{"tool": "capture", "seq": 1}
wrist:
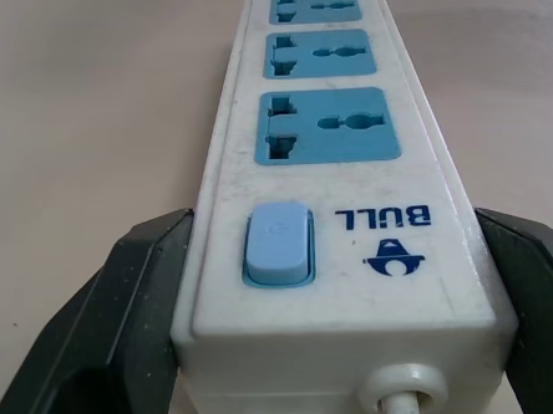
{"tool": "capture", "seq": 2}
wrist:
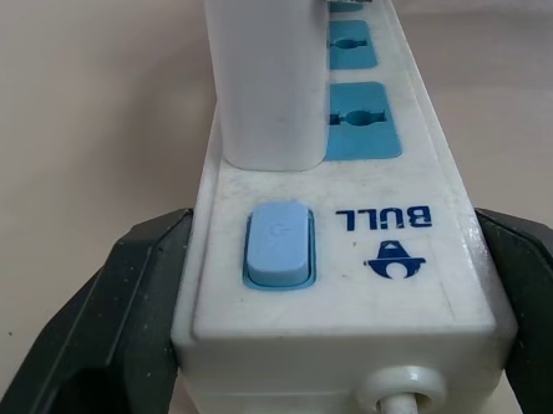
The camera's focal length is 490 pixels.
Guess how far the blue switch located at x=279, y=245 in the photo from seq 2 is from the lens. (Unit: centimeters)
8.9 centimetres

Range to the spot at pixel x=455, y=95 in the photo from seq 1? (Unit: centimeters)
19.5 centimetres

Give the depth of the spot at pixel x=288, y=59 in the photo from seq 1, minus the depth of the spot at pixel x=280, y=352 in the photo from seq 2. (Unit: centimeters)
6.5 centimetres

